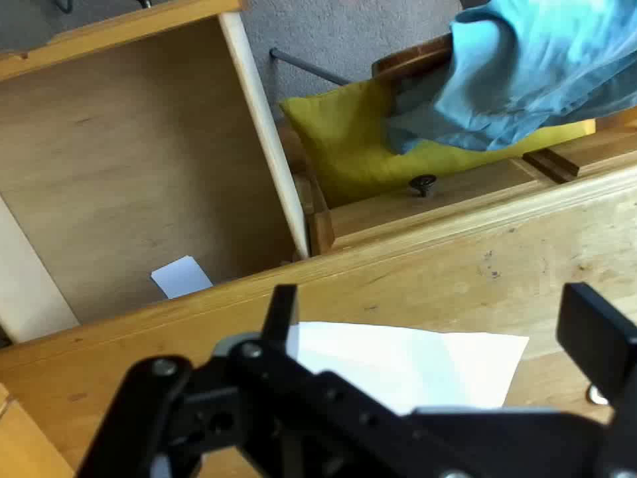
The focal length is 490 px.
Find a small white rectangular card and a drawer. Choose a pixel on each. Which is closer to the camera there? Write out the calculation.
Small white rectangular card: pixel (182, 277), depth ≈ 63.6 cm
Drawer: pixel (112, 160), depth ≈ 56.2 cm
Depths: 56.2 < 63.6
Answer: drawer
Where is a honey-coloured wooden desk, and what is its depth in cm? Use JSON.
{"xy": [484, 296], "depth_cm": 51.0}
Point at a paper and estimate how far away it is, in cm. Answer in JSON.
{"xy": [421, 362], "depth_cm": 53.5}
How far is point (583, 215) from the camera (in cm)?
47.9
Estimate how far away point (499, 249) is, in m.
0.487
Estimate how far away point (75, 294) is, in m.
0.634
